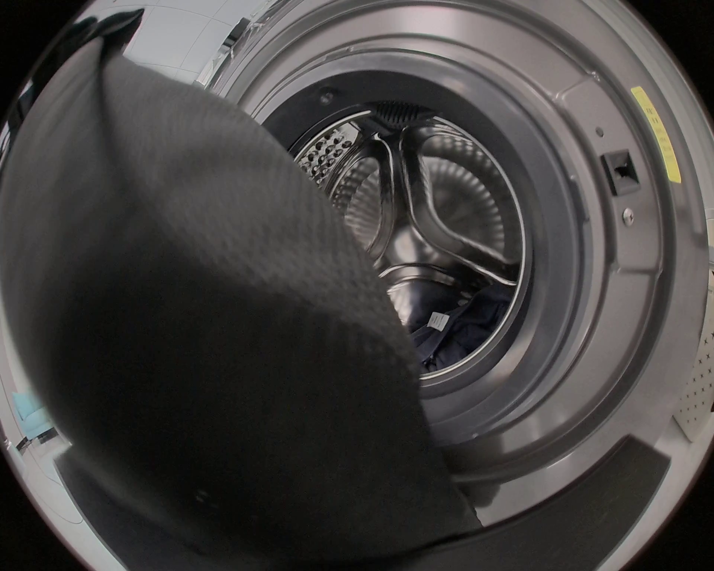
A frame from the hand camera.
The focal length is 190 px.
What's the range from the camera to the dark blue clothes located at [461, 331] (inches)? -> 11.0 in.
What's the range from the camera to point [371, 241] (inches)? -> 16.5 in.
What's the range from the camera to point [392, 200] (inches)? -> 14.5 in.
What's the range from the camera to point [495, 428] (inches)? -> 3.8 in.
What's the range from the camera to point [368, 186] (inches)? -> 16.0 in.
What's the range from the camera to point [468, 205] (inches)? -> 12.7 in.
